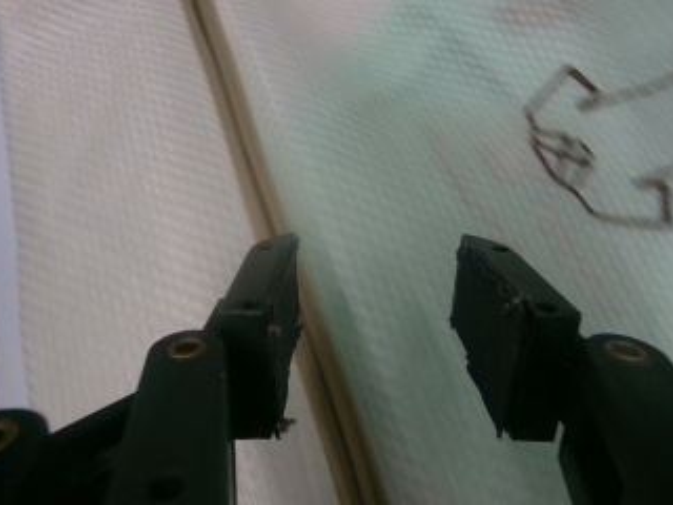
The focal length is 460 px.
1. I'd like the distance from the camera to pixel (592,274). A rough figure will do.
14 cm
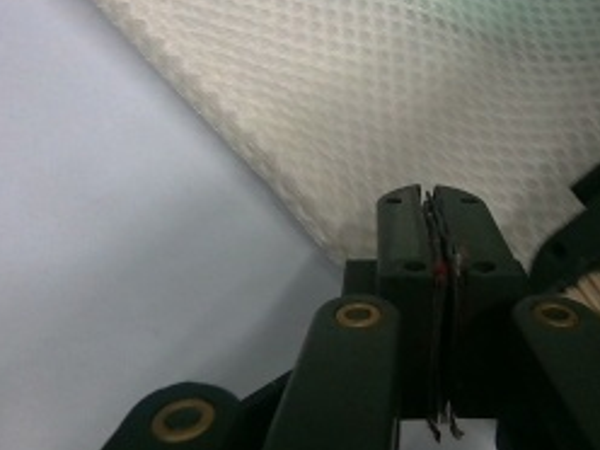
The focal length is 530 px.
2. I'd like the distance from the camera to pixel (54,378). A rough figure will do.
11 cm
